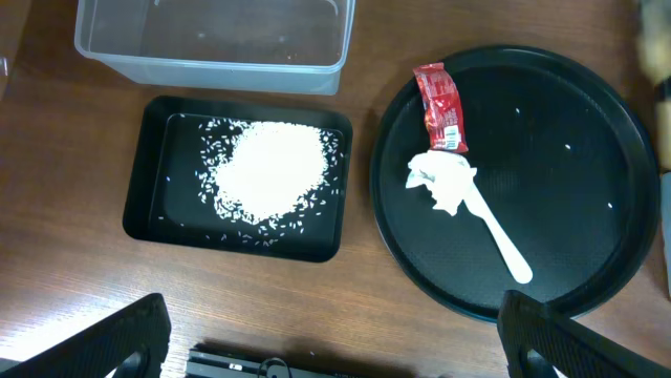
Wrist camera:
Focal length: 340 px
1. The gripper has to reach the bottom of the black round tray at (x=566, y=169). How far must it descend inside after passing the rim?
0.6 inches
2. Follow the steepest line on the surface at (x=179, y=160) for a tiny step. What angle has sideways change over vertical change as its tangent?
89 degrees
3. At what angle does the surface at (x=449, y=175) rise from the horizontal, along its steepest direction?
19 degrees
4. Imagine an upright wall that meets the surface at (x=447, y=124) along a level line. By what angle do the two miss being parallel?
82 degrees
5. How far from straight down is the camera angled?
9 degrees
